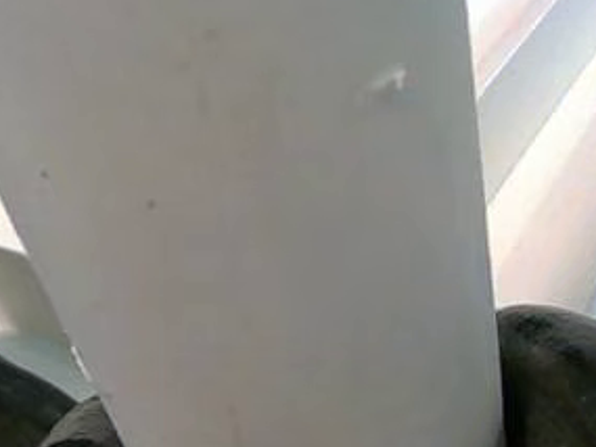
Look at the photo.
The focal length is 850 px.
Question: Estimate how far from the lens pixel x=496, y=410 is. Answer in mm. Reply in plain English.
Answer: Pixel x=496, y=410 lies at roughly 71 millimeters from the camera.

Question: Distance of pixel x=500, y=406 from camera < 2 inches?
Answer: no

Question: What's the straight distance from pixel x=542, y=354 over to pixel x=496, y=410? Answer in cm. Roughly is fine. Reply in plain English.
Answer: In the real scene, pixel x=542, y=354 and pixel x=496, y=410 are separated by 1 centimeter, point to point.

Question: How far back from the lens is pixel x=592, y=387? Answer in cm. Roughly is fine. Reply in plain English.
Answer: The estimated depth of pixel x=592, y=387 from the camera is 7 centimeters.

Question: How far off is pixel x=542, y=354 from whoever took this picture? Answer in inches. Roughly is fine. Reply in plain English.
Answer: From the lens, pixel x=542, y=354 is about 3 inches away.

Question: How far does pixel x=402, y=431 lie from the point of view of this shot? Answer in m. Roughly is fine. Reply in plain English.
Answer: Measured from the camera, pixel x=402, y=431 is 0.06 meters away.

